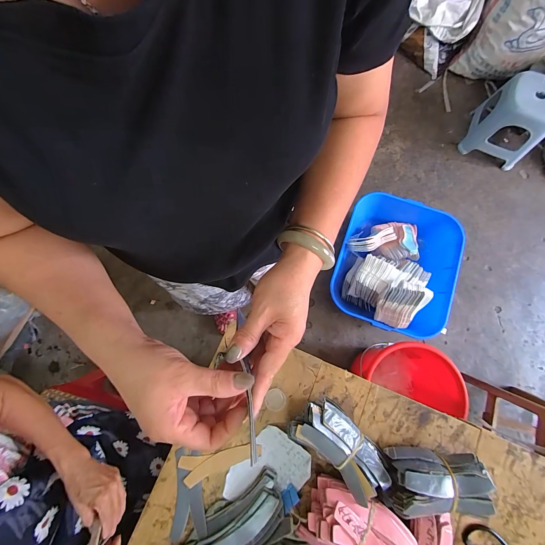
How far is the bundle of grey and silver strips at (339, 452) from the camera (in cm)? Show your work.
Endpoints: (305, 407), (389, 488)
Actual span: about 23.2 cm
Apparent span = sqrt((389 - 305)^2 + (488 - 407)^2) = 117 px
Focal length: about 270 px
Distance from the camera = focal length * actual span / apparent span = 270 * 23.2 / 117 = 53.5 cm
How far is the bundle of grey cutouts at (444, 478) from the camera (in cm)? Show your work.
Endpoints: (380, 491), (494, 491)
Actual span: about 22.2 cm
Apparent span = 494 - 380 = 114 px
Distance from the camera = focal length * actual span / apparent span = 270 * 22.2 / 114 = 52.6 cm
